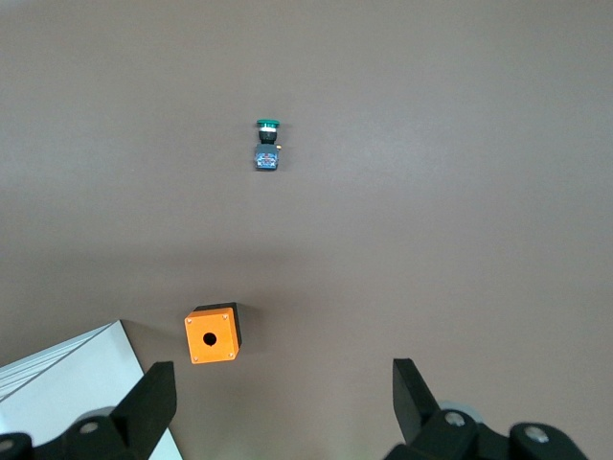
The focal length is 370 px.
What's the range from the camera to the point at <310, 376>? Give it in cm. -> 67.0
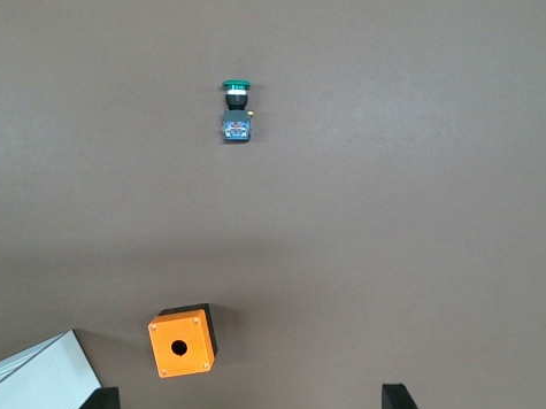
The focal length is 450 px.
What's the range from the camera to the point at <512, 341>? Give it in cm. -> 63.3
